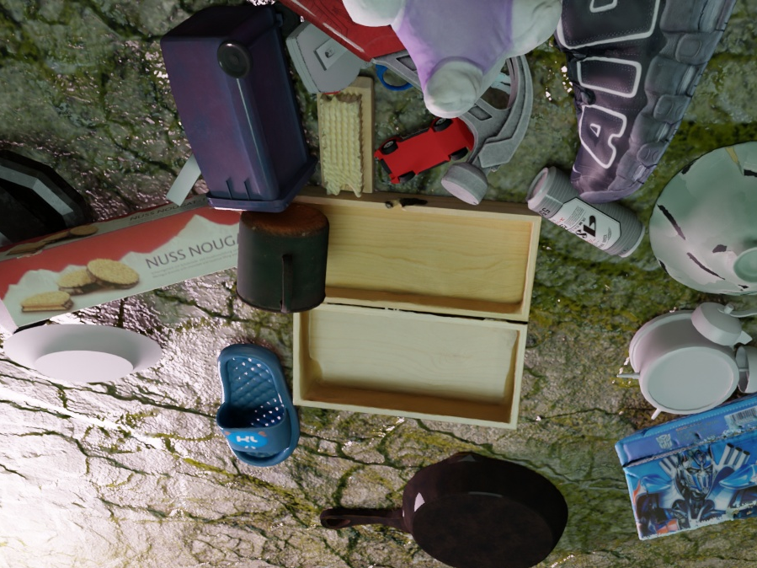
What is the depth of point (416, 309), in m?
0.764
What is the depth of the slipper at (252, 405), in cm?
96.1
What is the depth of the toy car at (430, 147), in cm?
69.8
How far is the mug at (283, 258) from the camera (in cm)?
70.9
